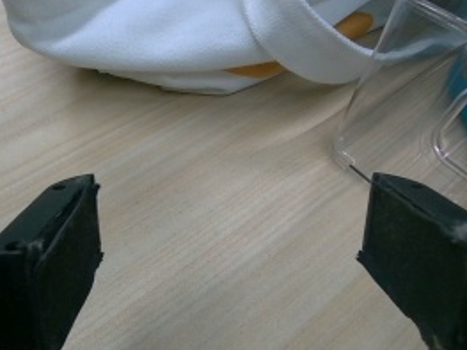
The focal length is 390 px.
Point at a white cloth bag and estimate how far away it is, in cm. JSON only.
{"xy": [185, 22], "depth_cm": 16.7}
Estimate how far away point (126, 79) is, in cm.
20.3
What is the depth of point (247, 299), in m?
0.137
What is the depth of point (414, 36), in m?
0.117
